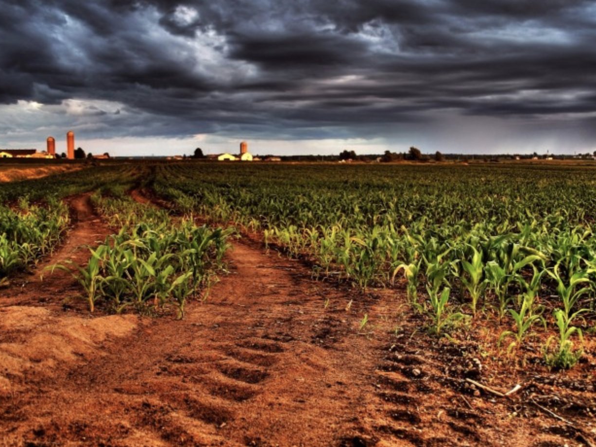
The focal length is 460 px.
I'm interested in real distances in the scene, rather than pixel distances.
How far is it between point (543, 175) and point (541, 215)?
44668 mm

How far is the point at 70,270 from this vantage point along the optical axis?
7.01 m

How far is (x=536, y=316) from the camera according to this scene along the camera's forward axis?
13.2 ft

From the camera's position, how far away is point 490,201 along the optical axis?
18762 millimetres

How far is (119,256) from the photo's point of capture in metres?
5.58

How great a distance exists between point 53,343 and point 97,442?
160 cm

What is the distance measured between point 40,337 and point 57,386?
794 millimetres

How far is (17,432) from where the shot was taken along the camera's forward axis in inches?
102

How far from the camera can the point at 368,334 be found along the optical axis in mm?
4580

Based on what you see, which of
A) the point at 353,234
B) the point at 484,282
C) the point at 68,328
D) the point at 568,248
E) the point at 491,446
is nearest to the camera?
the point at 491,446

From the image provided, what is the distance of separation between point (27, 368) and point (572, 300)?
4846 mm

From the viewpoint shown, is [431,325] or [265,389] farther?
[431,325]

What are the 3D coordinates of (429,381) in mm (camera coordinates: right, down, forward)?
(1025, 1234, 3531)

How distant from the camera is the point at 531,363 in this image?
12.5 ft

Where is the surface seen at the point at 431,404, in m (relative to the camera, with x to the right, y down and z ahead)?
(0.94, 1.27, 3.19)

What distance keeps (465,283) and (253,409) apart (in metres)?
3.15

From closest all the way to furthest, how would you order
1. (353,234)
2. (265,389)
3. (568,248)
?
(265,389) < (568,248) < (353,234)

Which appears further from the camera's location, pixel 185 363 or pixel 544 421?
pixel 185 363

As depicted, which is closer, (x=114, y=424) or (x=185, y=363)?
(x=114, y=424)

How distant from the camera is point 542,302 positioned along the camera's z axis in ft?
18.5

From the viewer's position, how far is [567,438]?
2.72 metres

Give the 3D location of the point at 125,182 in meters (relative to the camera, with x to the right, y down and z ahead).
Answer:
(-14.39, -3.42, 38.40)

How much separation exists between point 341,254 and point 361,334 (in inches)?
91.4
